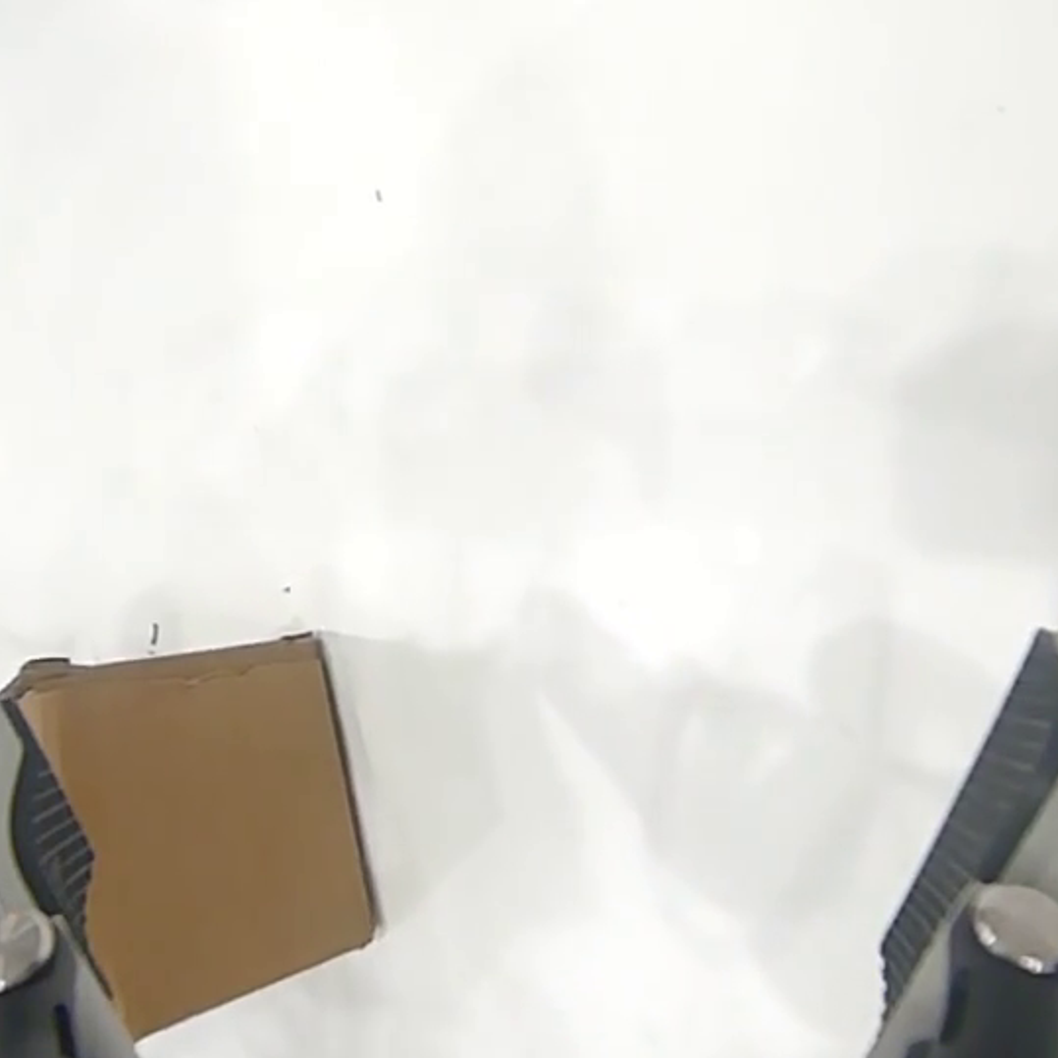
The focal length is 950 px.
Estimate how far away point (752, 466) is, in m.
0.183
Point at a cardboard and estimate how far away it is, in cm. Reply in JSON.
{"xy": [207, 784], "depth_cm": 22.5}
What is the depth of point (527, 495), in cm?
21.7
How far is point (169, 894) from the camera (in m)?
0.216
